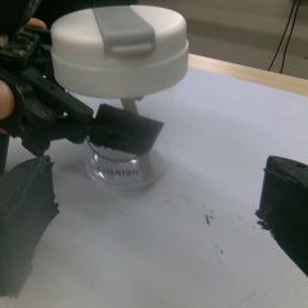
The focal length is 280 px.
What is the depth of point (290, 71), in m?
1.319
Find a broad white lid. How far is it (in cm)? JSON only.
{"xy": [120, 44], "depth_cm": 13.3}
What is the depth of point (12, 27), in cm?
14.5
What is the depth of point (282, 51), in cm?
128.3
